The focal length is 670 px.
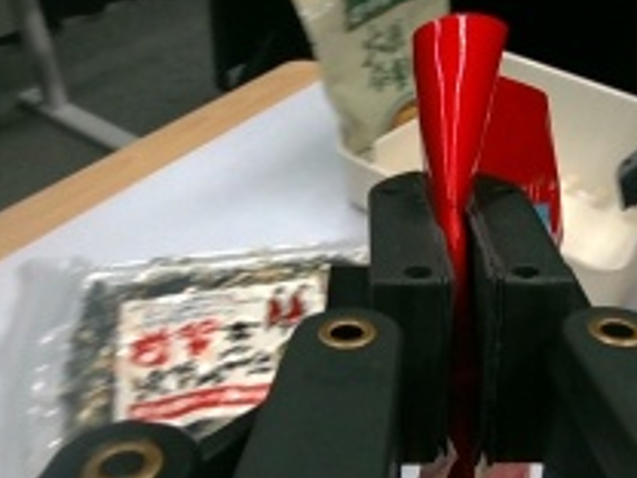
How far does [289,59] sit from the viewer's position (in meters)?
1.612

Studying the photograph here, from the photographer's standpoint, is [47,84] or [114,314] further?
[47,84]

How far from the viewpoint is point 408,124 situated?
18.89 inches

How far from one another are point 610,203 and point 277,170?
0.265 metres

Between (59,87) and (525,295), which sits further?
(59,87)

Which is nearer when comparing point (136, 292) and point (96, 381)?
point (96, 381)

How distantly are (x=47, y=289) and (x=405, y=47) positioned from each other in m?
0.293

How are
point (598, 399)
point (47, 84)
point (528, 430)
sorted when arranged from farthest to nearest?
point (47, 84)
point (528, 430)
point (598, 399)

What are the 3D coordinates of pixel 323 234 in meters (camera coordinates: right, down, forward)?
(0.005, -0.003, 0.482)

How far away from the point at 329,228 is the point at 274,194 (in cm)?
6.0

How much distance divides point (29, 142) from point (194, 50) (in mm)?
670

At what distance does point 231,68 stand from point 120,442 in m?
1.657

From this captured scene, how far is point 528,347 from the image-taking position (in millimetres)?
77

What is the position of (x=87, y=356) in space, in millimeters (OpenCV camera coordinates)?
(-126, 66, 381)

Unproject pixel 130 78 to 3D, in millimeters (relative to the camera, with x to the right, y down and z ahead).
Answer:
(-564, -489, 2115)

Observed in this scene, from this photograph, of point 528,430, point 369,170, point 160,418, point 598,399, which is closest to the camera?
point 598,399

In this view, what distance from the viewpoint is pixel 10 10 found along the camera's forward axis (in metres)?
1.743

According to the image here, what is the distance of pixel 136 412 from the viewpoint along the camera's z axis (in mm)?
348

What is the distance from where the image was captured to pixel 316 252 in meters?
0.450

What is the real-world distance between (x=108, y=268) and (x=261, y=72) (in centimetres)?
127.4

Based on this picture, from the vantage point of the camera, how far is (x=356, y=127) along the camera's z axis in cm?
47.2

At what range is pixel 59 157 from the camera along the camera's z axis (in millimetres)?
1786

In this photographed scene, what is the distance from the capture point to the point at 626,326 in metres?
0.071
